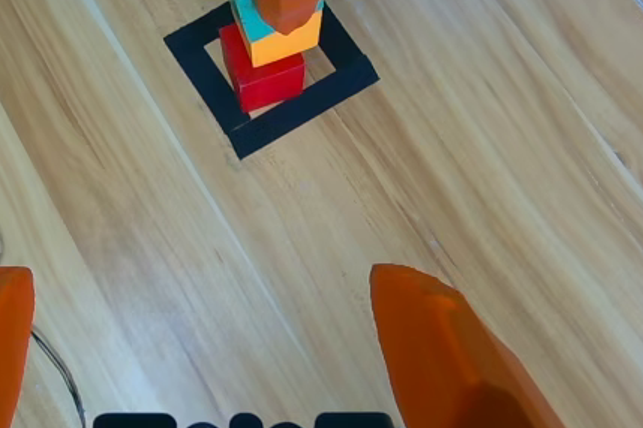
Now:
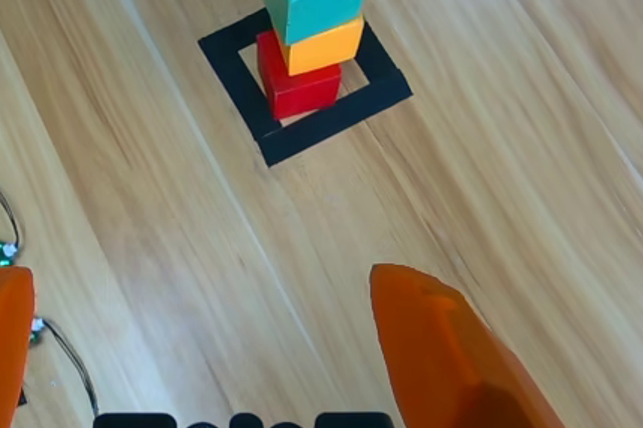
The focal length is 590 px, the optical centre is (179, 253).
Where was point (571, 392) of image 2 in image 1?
[552, 367]
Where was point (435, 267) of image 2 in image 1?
[410, 249]
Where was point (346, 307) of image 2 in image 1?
[324, 295]
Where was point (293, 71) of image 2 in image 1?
[257, 62]
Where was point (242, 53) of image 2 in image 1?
[207, 47]
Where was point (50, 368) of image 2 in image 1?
[33, 372]
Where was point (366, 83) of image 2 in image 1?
[332, 70]
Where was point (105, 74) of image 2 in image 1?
[73, 76]
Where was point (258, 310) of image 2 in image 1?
[237, 303]
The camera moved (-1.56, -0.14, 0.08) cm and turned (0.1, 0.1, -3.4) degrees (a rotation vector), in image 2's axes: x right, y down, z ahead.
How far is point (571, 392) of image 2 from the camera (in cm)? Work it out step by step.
In image 1: (552, 367)
Lens distortion: small
Corrected for the turn = (552, 367) rotated by (-0.1, -0.1, 3.4) degrees = (543, 390)
Disparity in x = 543 - 571 = -28 px
Pixels from centre = 543 - 179 = 364 px
Depth = (focal length * move right - pixels from centre * move ahead) / disparity = (590 * (-1.56) - 364 * 0.08) / (-28) = (-920.4 - 29.12) / (-28) = -949.52 / (-28) = 33.9 cm
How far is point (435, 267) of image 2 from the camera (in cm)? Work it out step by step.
In image 1: (410, 249)
Lens distortion: small
Corrected for the turn = (410, 249) rotated by (-0.1, -0.1, 3.4) degrees = (409, 264)
Disparity in x = 409 - 435 = -26 px
Pixels from centre = 409 - 179 = 230 px
Depth = (focal length * move right - pixels from centre * move ahead) / disparity = (590 * (-1.56) - 230 * 0.08) / (-26) = (-920.4 - 18.4) / (-26) = -938.8 / (-26) = 36.1 cm
